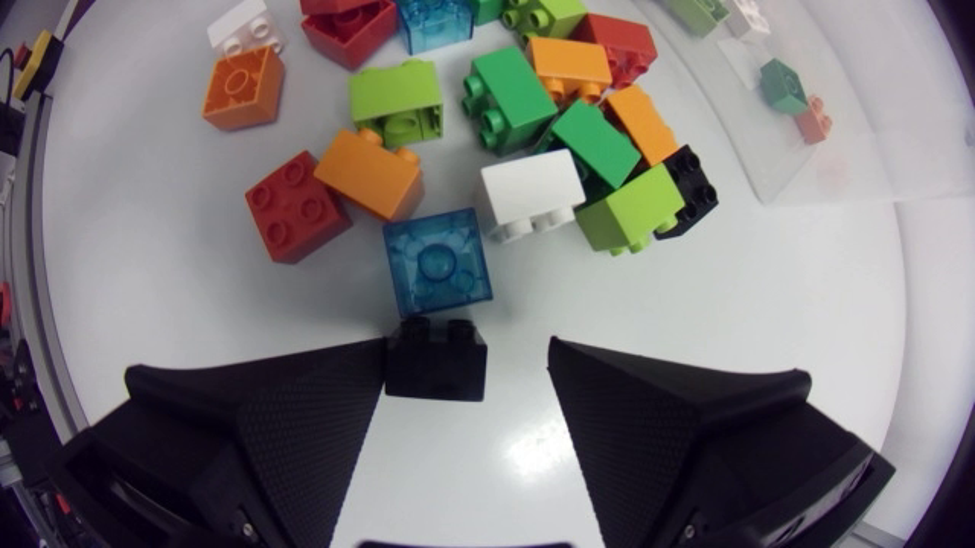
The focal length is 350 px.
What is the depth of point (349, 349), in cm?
8.4
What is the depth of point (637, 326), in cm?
14.1
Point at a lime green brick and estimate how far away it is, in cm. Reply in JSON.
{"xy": [393, 93], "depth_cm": 10.7}
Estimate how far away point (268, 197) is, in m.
0.11
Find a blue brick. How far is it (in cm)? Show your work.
Location: (437, 267)
Edges: (428, 216), (446, 308)
Size in pixels = sqrt((446 - 428)^2 + (308 - 216)^2) = 94 px
Physical size: about 3.1 cm
Distance from the camera = focal length * physical size / size in pixels = 350 * 3.1 / 94 = 11.5 cm
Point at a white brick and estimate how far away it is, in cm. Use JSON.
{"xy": [529, 192], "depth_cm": 10.9}
